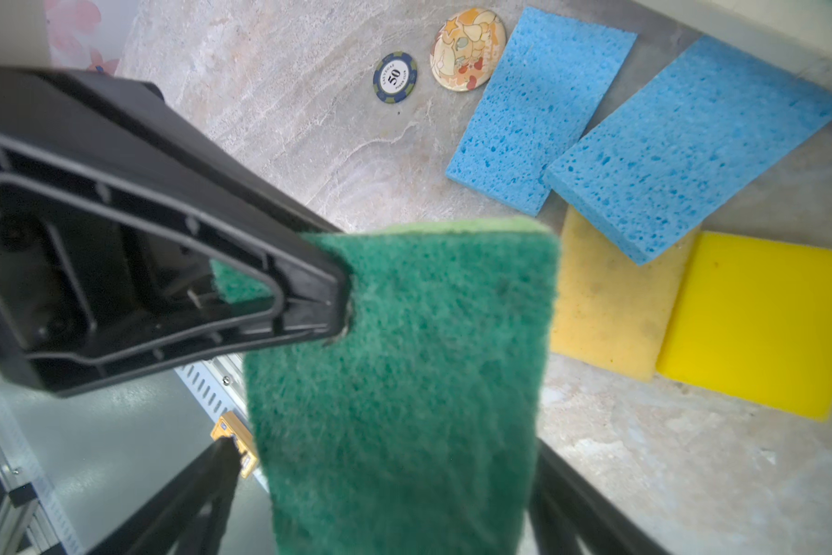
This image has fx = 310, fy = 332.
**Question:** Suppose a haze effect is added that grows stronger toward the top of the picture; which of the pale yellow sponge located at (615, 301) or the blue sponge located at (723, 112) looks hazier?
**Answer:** the blue sponge

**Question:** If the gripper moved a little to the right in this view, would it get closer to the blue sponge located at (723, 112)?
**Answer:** yes

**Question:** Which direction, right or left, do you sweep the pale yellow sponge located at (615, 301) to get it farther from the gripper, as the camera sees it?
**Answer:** right

